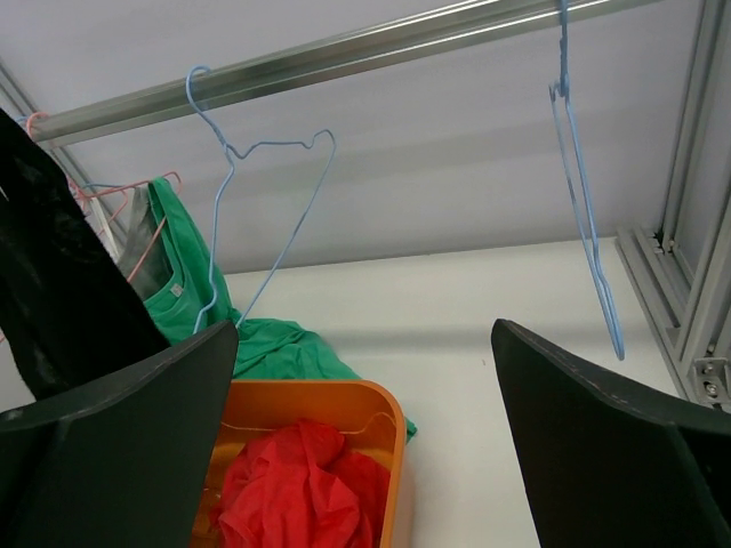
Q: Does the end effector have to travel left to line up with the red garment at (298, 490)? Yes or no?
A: Yes.
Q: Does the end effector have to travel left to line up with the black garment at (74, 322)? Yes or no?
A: Yes.
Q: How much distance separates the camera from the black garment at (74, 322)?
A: 32.2cm.
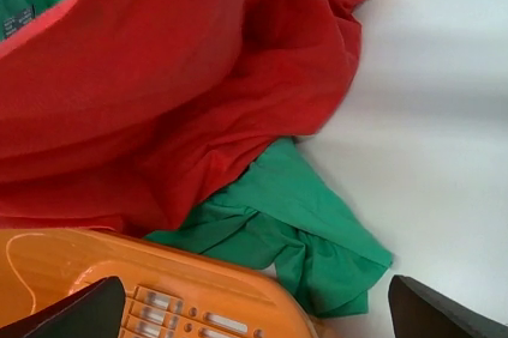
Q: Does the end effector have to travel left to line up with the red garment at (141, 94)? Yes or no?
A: Yes.
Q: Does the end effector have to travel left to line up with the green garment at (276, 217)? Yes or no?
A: No.
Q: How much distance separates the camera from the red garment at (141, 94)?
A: 28.4cm.
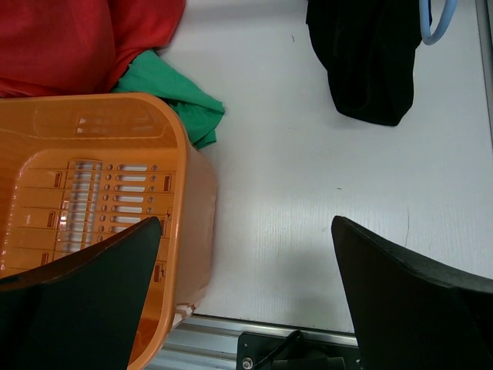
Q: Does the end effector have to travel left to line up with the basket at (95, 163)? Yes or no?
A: Yes.
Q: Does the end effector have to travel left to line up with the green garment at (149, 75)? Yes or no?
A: Yes.
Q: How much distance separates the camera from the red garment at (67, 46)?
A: 34.6cm.
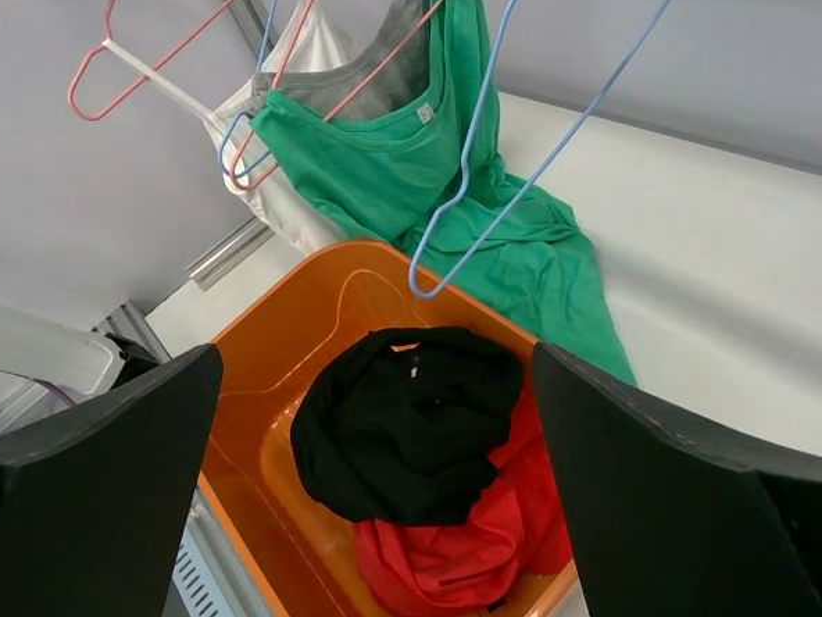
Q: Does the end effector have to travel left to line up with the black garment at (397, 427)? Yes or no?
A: No.
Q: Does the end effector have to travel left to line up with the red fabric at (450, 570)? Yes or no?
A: No.
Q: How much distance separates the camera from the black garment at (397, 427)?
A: 38.4cm.
